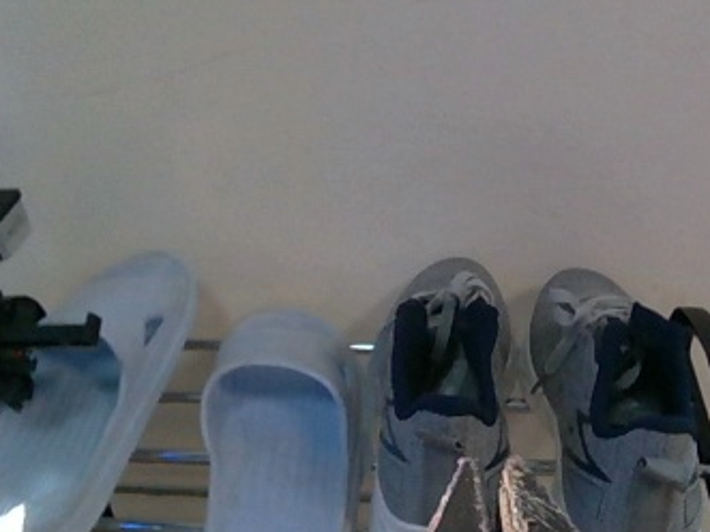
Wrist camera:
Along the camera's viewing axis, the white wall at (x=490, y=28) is 0.539 metres out.
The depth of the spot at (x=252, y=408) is 0.564 metres.
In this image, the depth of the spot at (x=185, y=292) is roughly 0.639 metres.
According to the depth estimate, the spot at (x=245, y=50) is 0.568 metres from the camera.
